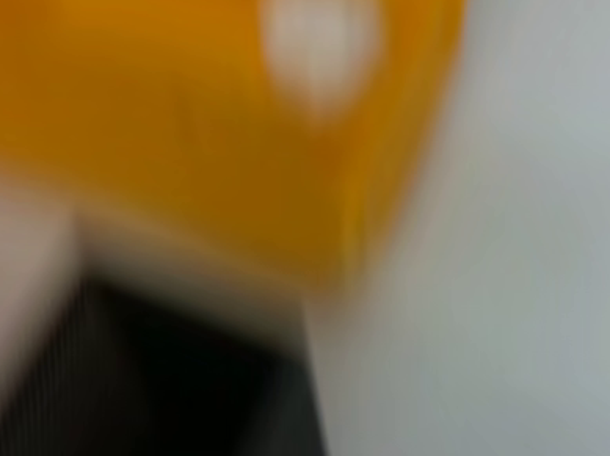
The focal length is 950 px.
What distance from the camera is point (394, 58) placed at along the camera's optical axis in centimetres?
38.4

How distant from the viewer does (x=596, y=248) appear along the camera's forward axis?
0.40 metres

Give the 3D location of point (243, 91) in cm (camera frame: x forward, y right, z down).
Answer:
(31.1, -2.0, -4.4)

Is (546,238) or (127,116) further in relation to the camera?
(546,238)

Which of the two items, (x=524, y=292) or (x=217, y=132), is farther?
(x=524, y=292)

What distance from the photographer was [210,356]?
11.05 inches

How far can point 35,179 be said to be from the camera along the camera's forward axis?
1.404 ft

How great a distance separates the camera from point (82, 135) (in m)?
0.38

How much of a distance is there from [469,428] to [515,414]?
0.059 ft

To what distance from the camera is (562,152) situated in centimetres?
42.4

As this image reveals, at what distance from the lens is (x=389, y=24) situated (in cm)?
39.5

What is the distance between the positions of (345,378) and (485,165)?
0.12 meters

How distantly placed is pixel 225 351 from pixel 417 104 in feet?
0.52

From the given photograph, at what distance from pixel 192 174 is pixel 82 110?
4.7 centimetres

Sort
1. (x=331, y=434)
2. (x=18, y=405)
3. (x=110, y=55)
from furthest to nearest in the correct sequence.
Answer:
(x=331, y=434), (x=110, y=55), (x=18, y=405)

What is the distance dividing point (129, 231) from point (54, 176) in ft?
0.13

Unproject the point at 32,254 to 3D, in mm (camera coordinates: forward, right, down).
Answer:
(420, -120, 12)

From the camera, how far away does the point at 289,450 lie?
9.99 inches

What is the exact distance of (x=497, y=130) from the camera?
17.11 inches

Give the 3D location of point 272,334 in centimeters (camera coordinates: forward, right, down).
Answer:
(25.9, -0.9, 2.9)

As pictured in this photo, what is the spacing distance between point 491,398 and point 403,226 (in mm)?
86

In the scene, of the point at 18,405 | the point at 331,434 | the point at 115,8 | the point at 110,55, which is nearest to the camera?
the point at 18,405

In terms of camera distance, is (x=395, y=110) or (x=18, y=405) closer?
(x=18, y=405)
